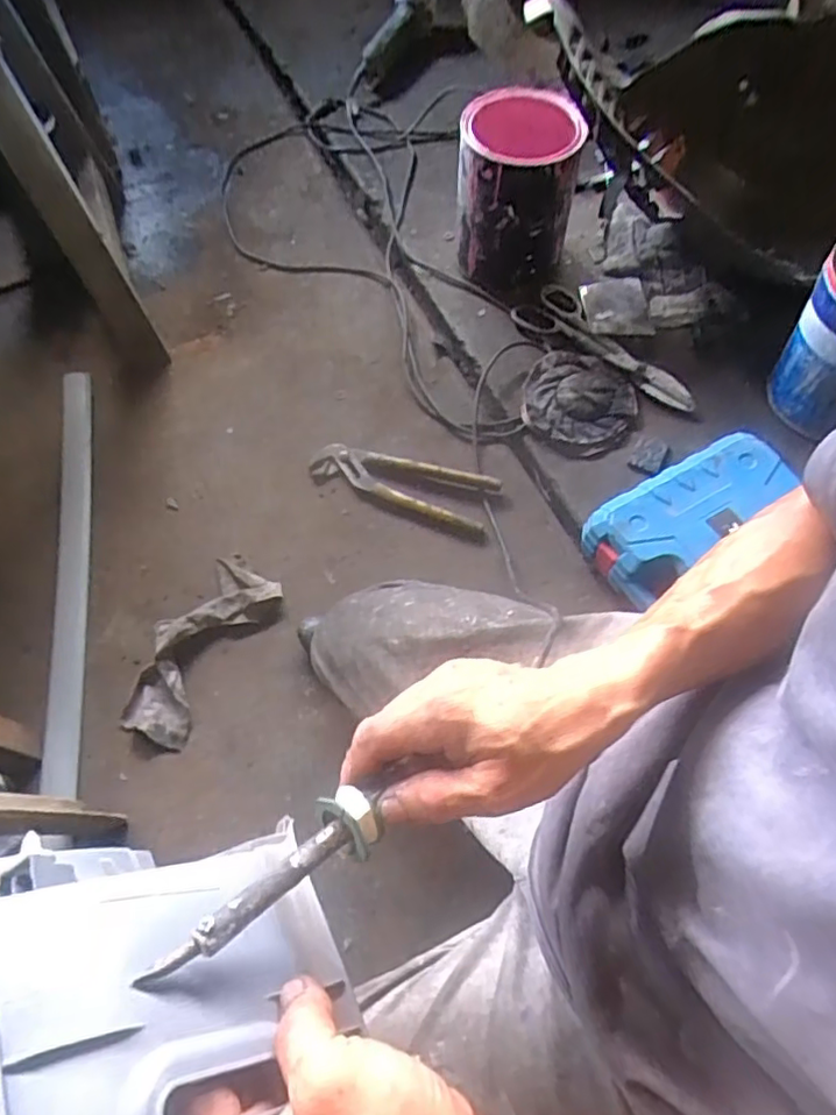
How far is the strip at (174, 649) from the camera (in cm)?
78.3
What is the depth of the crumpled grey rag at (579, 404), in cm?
92.0
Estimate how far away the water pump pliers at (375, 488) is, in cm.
88.7
